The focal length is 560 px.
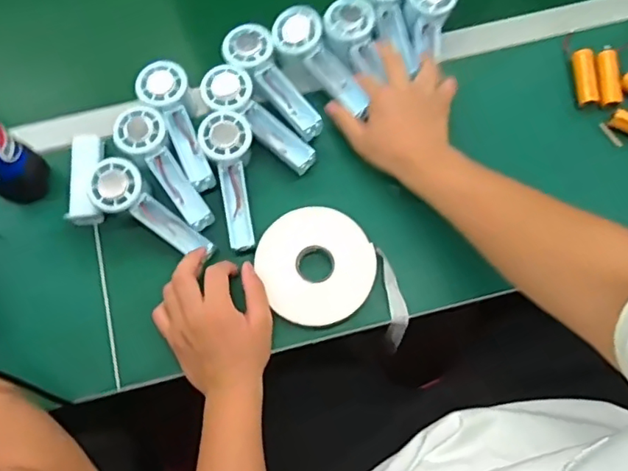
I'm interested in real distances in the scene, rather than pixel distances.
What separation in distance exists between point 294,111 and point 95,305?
33.9cm

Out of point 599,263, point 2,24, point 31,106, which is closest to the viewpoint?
point 599,263

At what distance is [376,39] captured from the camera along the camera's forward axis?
69.3cm

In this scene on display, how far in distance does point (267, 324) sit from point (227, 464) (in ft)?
0.46

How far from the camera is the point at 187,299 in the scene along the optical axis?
0.56m

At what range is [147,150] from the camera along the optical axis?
621 millimetres

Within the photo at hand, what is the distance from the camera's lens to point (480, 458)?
0.52 meters

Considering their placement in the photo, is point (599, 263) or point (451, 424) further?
point (451, 424)

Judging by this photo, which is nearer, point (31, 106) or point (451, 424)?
point (451, 424)

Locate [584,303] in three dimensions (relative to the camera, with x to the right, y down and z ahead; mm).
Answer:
(226, 57, 468)

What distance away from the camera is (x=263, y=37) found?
65.6cm

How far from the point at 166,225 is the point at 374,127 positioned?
0.26m

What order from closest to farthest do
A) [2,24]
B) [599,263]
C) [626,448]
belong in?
[626,448] → [599,263] → [2,24]

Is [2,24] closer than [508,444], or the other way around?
[508,444]

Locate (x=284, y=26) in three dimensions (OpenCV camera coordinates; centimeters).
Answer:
(-3.4, -24.3, 65.1)

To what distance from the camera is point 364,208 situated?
0.68 metres

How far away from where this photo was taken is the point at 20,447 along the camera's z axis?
48.9 cm

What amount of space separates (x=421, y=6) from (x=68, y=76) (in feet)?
4.08

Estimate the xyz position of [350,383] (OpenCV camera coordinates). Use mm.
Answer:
(46, 187, 709)

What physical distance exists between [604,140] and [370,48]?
0.30 meters

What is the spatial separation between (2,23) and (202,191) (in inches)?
45.35

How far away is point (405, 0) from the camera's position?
0.68 meters

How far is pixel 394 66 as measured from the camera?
643 mm
